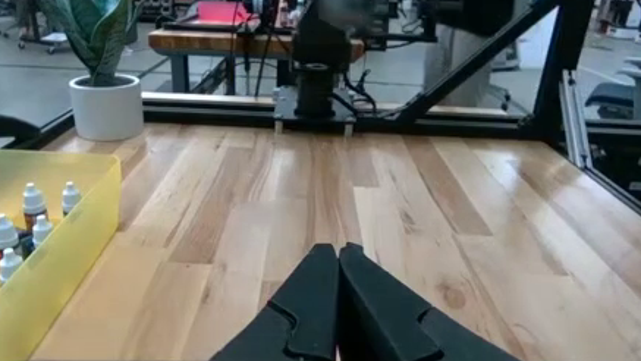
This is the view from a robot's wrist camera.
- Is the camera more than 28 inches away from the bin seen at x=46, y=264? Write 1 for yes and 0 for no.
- 0
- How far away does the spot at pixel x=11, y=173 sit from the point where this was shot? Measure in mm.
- Looks like 474 millimetres.
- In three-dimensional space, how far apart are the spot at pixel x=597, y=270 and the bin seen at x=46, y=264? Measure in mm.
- About 464 millimetres, straight-line.
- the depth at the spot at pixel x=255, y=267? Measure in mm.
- Looks like 414 millimetres.
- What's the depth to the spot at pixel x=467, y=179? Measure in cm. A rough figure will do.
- Maybe 63 centimetres.
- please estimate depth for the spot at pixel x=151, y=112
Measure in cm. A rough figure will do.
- Maybe 81 centimetres.
